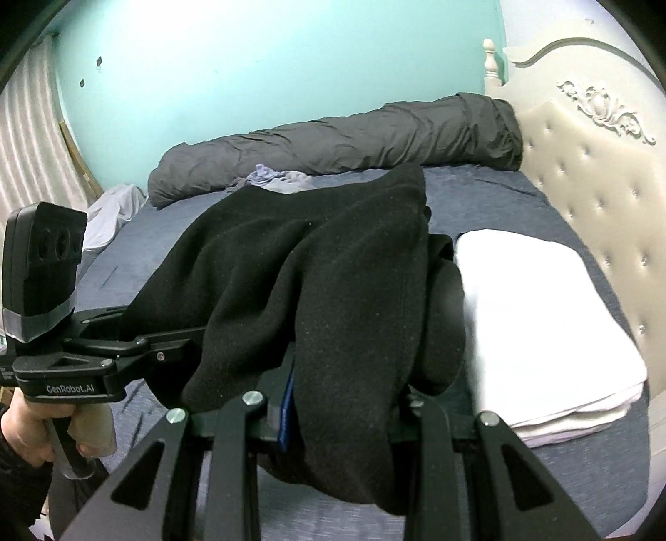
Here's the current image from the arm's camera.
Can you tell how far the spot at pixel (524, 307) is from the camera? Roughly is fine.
Around 25 cm
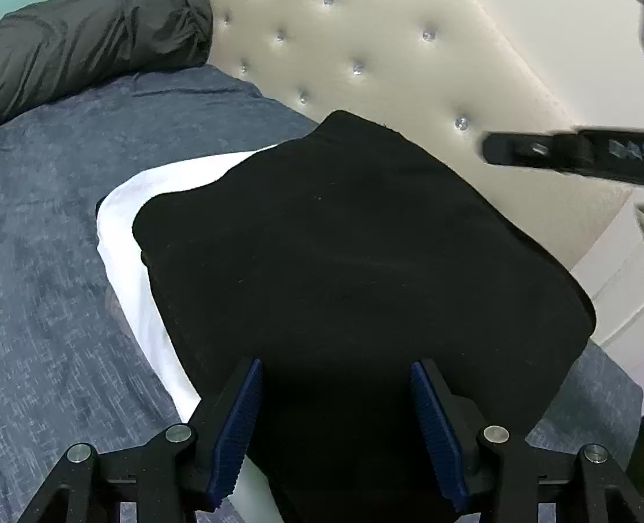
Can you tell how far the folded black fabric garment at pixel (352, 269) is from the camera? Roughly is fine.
Around 15 cm
